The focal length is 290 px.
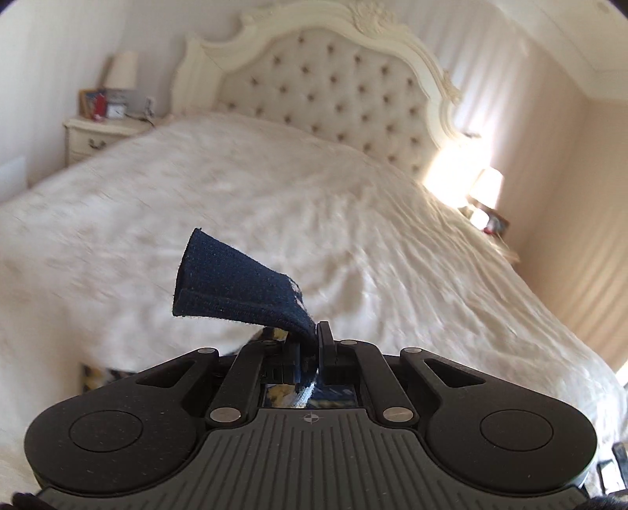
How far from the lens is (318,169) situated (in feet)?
3.812

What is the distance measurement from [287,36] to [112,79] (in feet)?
3.247

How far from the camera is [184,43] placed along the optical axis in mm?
1193

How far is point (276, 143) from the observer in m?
1.202

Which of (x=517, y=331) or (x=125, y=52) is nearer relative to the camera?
(x=517, y=331)

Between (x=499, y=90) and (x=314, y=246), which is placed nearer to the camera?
(x=314, y=246)

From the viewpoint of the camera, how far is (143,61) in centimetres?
121.1

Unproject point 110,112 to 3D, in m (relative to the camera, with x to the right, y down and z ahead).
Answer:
(-1.083, -0.811, 1.152)

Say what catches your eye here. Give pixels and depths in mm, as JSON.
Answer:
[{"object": "cream bedspread", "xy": [353, 220], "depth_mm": 898}, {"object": "tufted headboard", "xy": [333, 90], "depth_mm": 1356}, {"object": "bedside table", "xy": [98, 132], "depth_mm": 1093}]

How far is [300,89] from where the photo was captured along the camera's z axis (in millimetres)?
1347

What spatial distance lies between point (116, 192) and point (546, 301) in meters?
2.320

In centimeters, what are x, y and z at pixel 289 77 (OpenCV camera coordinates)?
(-11.3, -96.6, 131.2)

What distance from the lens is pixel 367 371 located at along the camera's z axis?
81 mm

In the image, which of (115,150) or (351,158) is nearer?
(115,150)

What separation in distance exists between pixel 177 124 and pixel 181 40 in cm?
71.4

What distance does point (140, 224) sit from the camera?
19.43 inches

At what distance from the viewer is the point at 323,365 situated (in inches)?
3.82

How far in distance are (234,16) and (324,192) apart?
3.923 ft
